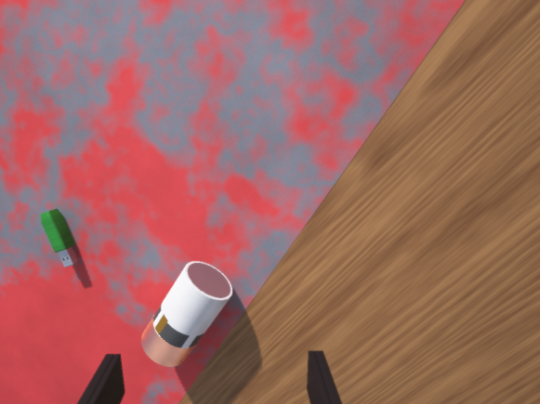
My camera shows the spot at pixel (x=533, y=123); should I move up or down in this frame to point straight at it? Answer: Up
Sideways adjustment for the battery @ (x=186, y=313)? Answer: 0.023 meters to the left
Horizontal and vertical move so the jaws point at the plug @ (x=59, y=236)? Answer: 0.113 meters to the left, 0.007 meters up
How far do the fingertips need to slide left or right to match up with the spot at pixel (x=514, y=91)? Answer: 0.137 meters to the right
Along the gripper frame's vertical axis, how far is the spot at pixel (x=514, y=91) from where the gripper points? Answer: 0.095 meters up
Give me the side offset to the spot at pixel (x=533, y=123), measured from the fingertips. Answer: 0.148 meters to the right
